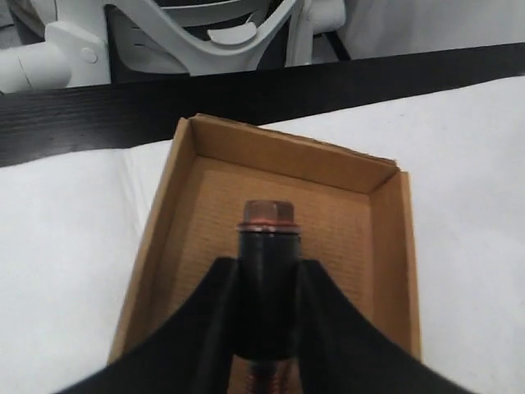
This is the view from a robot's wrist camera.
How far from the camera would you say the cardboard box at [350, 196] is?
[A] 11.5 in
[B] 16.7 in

[A]

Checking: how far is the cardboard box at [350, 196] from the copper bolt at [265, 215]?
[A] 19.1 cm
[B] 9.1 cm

[A]

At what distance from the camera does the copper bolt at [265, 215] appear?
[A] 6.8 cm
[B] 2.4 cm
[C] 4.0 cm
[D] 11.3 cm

[D]

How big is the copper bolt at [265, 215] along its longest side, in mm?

14 mm.

